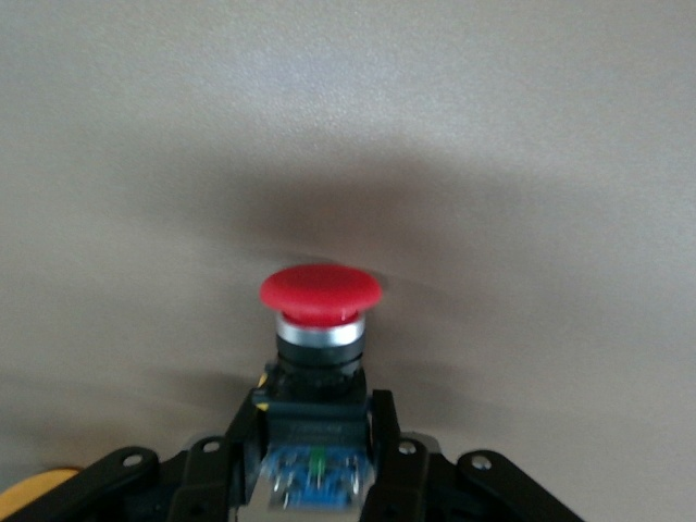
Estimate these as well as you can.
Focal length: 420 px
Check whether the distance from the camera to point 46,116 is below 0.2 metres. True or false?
true

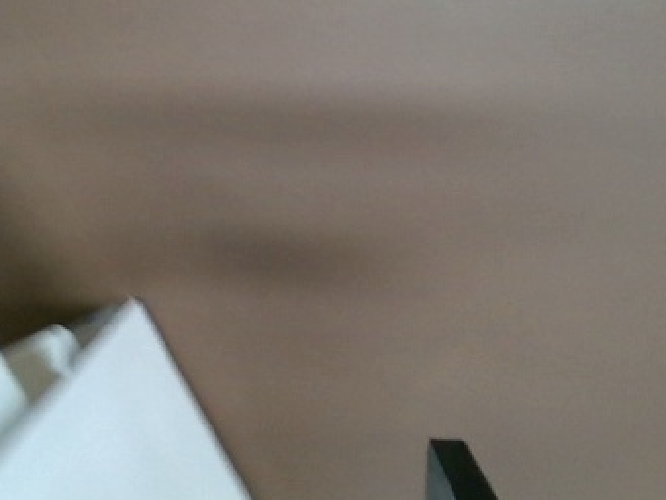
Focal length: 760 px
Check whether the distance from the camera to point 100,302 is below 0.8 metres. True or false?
true

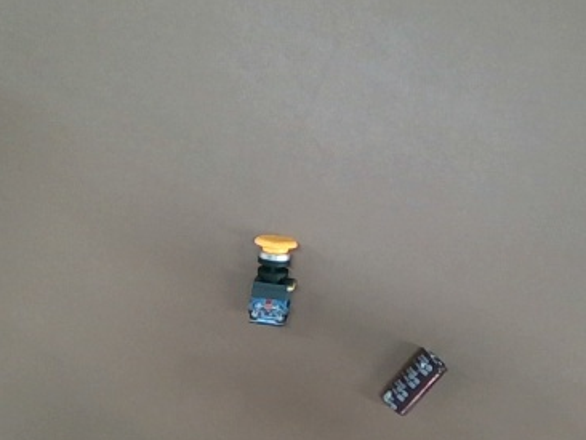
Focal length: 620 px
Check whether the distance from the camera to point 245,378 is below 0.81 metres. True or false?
true

